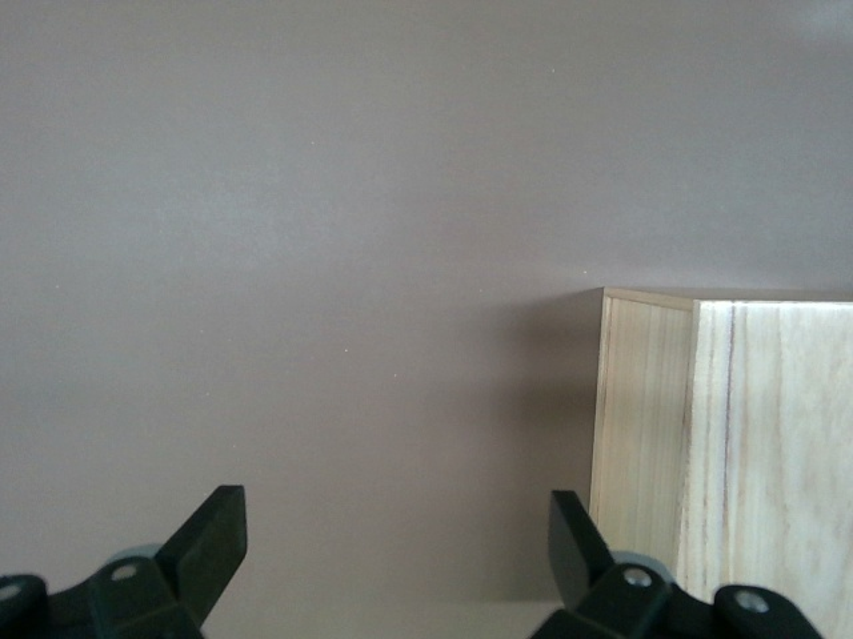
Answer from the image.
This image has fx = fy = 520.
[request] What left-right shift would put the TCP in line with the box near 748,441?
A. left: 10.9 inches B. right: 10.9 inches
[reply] B
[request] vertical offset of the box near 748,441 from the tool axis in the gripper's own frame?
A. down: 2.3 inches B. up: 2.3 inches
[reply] A
